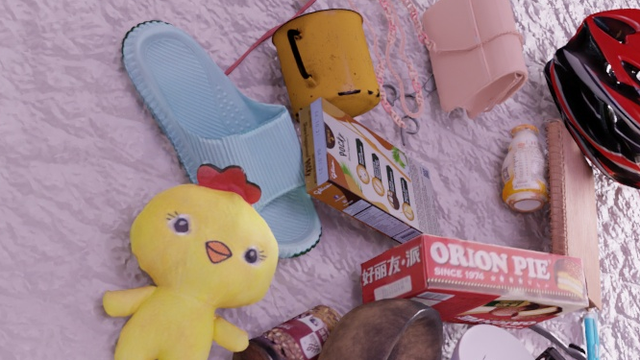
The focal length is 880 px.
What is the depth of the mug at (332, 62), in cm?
93.4
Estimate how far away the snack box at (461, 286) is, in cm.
96.2
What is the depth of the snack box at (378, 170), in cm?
94.3
